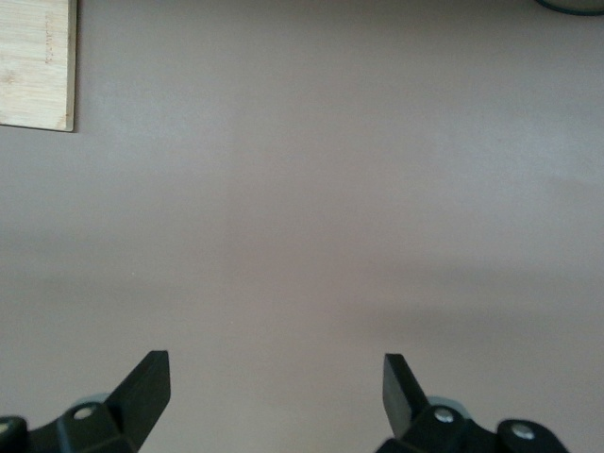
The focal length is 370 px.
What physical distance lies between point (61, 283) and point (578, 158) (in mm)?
797

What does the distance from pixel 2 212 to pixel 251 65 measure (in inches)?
17.17

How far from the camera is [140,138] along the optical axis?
0.53 metres

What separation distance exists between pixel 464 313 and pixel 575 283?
17.2 centimetres

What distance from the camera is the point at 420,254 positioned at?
54.7 centimetres

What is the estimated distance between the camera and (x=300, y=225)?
544 millimetres

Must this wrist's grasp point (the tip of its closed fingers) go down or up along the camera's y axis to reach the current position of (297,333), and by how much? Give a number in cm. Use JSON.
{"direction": "down", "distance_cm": 10.4}

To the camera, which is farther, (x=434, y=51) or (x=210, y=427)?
(x=210, y=427)

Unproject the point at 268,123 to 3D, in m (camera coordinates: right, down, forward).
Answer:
(-0.052, -0.151, 0.526)

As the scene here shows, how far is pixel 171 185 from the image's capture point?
0.54 metres

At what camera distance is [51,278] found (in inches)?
22.05

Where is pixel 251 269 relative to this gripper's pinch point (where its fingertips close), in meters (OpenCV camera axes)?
(-0.069, 0.003, 0.390)

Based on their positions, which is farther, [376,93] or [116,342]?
[116,342]

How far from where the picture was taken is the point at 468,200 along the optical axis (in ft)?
1.76

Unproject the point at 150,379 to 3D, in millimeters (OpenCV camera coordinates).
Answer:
(-56, 55, 131)

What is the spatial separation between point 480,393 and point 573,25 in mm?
555

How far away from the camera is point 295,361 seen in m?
0.57

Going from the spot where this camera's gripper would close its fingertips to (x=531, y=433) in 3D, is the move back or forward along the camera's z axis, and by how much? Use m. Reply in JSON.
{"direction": "back", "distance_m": 0.071}

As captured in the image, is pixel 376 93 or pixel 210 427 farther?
pixel 210 427

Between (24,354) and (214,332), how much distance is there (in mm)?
309

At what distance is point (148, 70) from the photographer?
20.42 inches

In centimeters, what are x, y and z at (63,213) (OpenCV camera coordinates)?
(-36.3, -2.1, 54.7)

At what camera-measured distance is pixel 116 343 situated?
1.878 ft

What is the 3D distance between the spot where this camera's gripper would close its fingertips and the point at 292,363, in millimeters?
437

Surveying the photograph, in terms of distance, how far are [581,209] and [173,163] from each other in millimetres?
607
